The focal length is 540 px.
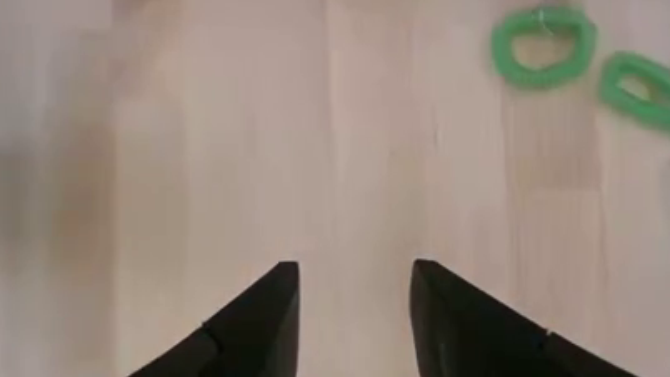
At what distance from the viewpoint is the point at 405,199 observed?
30.5cm

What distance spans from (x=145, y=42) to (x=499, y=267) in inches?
9.89

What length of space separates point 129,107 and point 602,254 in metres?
0.285

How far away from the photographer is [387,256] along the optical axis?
303 mm

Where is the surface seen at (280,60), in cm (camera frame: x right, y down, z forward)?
(-3.3, -7.6, 32.3)

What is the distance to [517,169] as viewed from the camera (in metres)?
0.299

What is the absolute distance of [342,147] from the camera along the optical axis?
1.026 feet

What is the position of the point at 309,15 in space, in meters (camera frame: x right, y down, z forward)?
(-0.016, -0.103, 0.324)

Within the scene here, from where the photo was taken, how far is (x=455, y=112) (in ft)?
1.005

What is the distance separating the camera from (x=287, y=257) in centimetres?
31.0

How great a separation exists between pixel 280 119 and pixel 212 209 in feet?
0.221

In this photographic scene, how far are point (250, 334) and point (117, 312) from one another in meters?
0.280

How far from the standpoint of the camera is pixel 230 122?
1.057 feet

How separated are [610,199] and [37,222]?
337mm

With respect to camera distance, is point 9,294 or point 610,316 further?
point 9,294

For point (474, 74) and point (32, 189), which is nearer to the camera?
point (474, 74)

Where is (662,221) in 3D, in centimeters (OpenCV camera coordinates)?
(16.7, 1.7, 28.7)

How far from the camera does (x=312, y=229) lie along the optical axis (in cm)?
31.0

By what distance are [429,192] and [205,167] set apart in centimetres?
13.2

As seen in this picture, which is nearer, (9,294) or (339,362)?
(339,362)

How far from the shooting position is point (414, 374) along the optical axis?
0.967 ft
